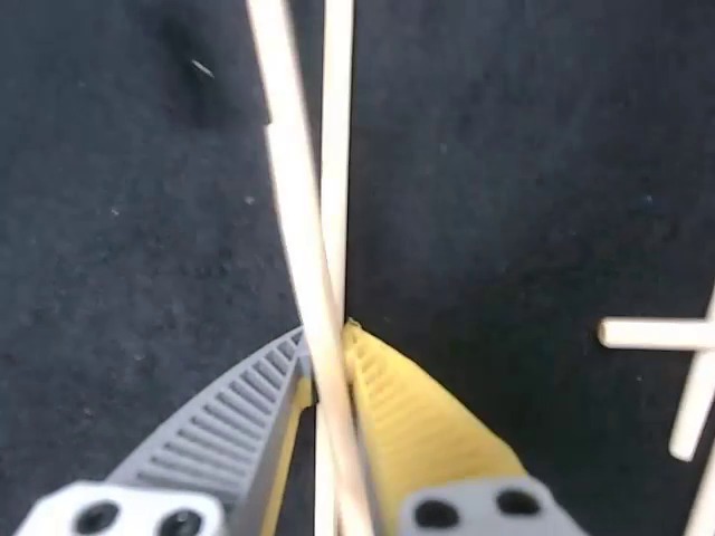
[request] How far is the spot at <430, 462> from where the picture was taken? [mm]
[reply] 90
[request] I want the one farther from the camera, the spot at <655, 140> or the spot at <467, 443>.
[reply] spot at <655, 140>
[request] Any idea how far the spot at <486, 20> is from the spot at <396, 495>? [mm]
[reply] 115
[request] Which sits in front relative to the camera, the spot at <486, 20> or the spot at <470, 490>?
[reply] spot at <470, 490>
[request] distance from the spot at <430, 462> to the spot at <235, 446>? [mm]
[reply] 35
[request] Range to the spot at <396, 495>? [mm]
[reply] 83
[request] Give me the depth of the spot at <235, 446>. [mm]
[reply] 92
